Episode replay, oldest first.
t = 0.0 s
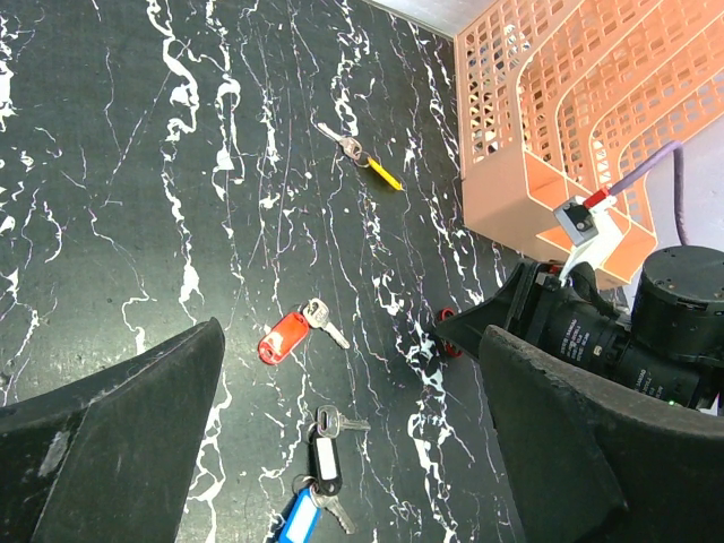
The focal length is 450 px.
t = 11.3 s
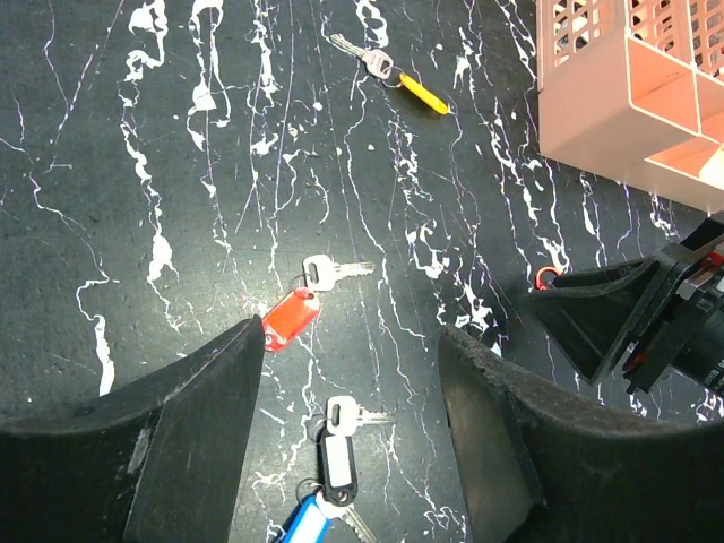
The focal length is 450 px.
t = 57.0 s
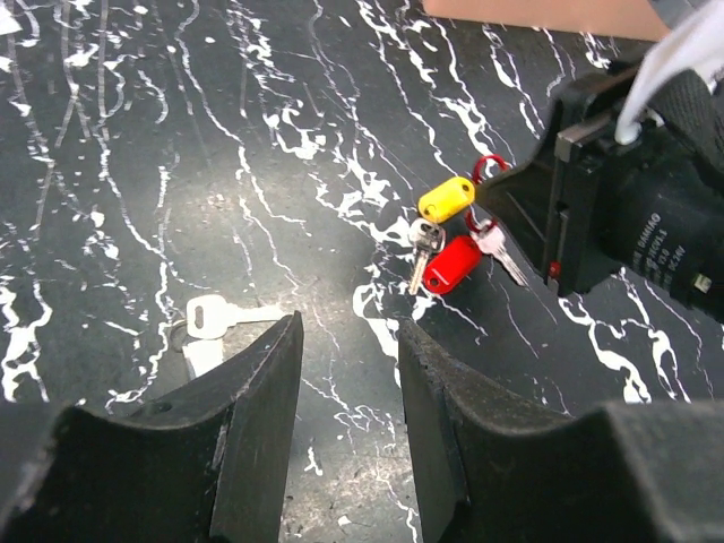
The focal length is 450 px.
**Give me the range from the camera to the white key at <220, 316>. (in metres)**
0.252 m

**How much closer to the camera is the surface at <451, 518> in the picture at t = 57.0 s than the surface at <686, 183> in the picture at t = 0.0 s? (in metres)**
0.639 m

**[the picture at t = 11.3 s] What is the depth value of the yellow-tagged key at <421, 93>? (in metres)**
0.348 m

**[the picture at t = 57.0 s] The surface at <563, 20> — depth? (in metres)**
0.378 m

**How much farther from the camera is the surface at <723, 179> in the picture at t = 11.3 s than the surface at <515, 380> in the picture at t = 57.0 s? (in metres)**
0.190 m

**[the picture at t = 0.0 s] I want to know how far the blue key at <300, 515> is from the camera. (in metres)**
0.308 m

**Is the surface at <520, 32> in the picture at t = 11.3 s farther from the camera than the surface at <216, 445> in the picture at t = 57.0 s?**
Yes

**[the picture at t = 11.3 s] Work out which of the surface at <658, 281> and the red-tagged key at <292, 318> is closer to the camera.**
The surface at <658, 281>

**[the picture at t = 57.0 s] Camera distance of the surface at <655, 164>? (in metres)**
0.163 m

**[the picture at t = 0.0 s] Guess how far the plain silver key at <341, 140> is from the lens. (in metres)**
0.447 m

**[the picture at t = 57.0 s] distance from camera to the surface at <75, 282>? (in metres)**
0.240 m

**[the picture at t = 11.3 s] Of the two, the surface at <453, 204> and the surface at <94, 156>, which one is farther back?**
The surface at <453, 204>

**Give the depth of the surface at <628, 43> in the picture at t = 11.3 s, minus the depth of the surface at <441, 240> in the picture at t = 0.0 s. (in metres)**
-0.160 m

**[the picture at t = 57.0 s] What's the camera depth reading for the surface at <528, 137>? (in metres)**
0.345 m

